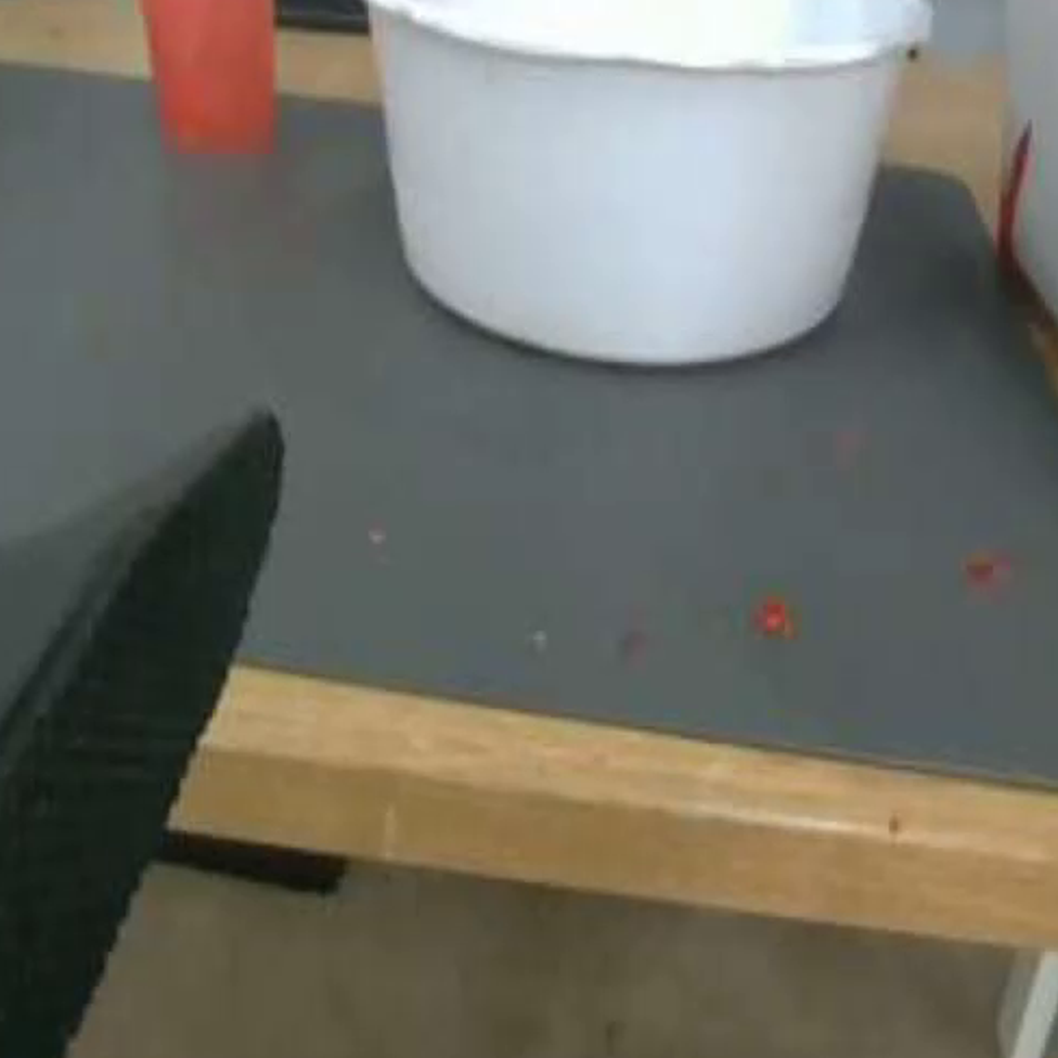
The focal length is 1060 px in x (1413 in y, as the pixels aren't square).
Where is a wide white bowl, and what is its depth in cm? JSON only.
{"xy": [640, 109], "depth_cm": 32.8}
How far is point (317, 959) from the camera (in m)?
1.167
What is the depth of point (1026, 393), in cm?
38.6
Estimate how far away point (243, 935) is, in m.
1.177
